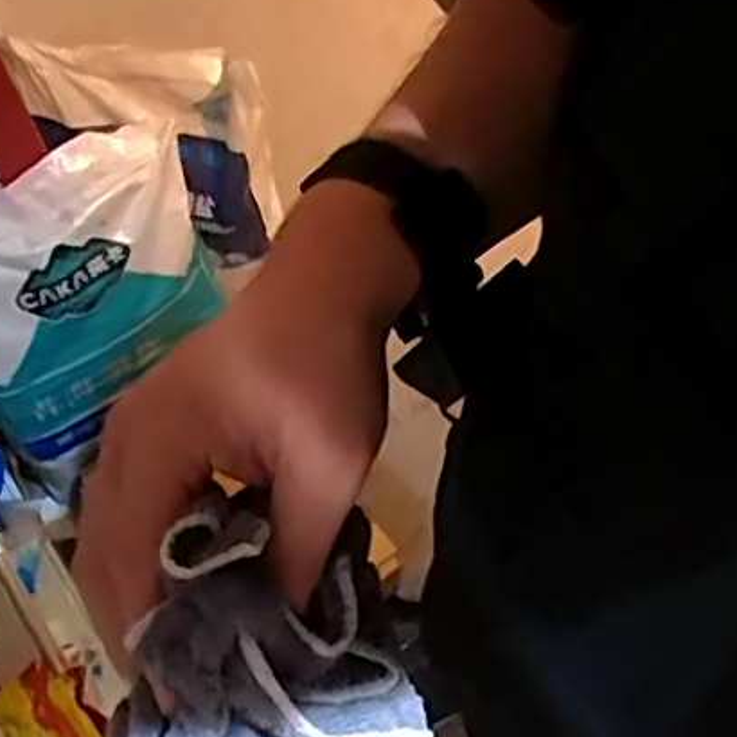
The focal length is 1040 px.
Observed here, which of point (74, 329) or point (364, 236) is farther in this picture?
point (74, 329)

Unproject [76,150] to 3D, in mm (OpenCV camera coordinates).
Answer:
(-365, -272, 1296)

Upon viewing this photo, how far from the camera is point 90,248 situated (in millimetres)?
1314

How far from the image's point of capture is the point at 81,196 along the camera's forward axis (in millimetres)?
1294

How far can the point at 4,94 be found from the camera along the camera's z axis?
1221mm

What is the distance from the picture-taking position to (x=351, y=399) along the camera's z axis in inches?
14.53

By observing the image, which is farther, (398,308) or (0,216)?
(0,216)

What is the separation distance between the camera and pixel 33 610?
1.427 metres

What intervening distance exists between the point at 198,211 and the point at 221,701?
1263 mm

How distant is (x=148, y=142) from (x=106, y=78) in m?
0.148

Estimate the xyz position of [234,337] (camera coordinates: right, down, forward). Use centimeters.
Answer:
(-4.8, -1.1, 37.3)

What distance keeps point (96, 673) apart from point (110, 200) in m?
0.639

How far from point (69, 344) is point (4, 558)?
14.13 inches

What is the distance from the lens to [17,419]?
4.775 feet

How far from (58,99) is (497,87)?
114.7cm

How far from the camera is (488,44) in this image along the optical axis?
0.411 m

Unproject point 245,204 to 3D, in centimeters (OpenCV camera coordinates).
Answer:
(-17.5, -23.3, 147.7)

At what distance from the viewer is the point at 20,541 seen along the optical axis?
1.530 meters

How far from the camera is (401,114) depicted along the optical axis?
420 millimetres

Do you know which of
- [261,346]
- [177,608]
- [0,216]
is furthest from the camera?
[0,216]

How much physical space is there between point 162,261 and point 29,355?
21.7cm

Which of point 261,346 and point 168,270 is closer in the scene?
point 261,346

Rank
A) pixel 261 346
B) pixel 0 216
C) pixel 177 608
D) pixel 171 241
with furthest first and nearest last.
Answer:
pixel 171 241
pixel 0 216
pixel 261 346
pixel 177 608
